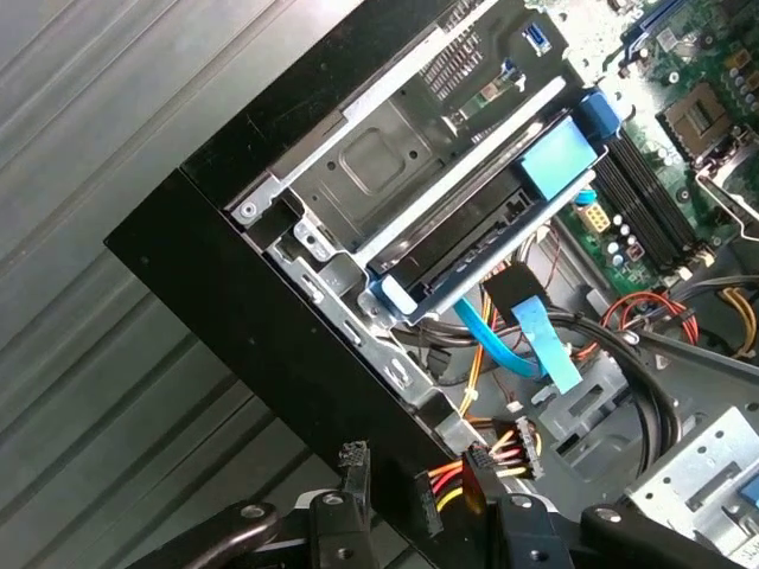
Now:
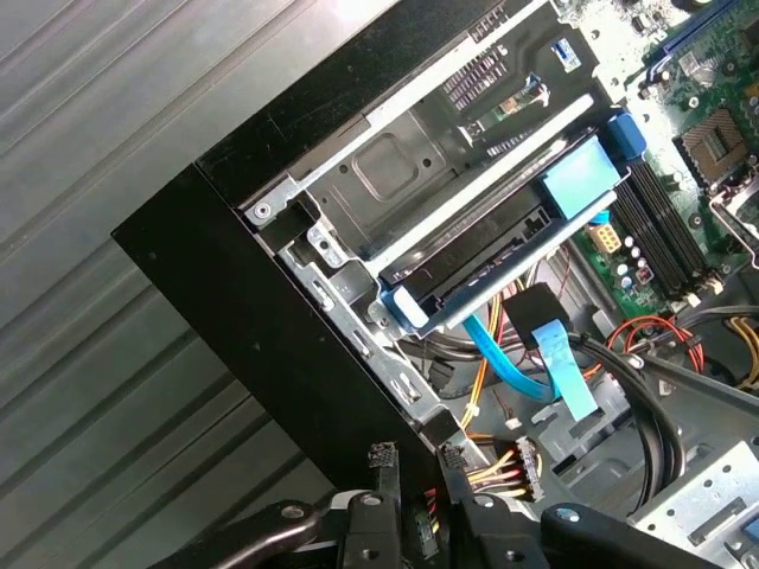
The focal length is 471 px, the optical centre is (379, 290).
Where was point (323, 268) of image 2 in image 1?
[311, 262]
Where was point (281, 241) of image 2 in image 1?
[269, 238]
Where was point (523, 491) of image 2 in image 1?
[523, 469]
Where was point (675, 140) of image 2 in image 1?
[658, 116]
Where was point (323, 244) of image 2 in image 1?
[309, 239]
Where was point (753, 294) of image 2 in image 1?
[745, 264]
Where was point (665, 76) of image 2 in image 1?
[644, 53]
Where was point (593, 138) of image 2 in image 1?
[567, 119]
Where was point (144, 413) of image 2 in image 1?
[151, 418]
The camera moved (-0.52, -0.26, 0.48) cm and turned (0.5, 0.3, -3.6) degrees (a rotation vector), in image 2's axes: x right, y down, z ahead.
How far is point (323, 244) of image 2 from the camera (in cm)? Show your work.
In image 1: (309, 239)
Lens distortion: small
Without the rotation = (309, 239) rotated by (-0.5, -0.3, 3.6) degrees = (310, 239)
Disparity in x = 310 - 323 = -13 px
Pixels from centre = 310 - 379 = -69 px
Depth = (focal length · move right - pixels from centre · move ahead) / disparity = (471 · (-0.52) - (-69) · 0.48) / (-13) = (-244.92 - (-33.12)) / (-13) = -211.8 / (-13) = 16.3 cm
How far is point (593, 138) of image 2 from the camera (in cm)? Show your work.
In image 1: (567, 119)
Lens distortion: small
Without the rotation = (567, 119) rotated by (-0.5, -0.3, 3.6) degrees = (574, 136)
Disparity in x = 574 - 593 = -19 px
Pixels from centre = 574 - 379 = 195 px
Depth = (focal length · move right - pixels from centre · move ahead) / disparity = (471 · (-0.52) - 195 · 0.48) / (-19) = (-244.92 - 93.6) / (-19) = -338.52 / (-19) = 17.8 cm
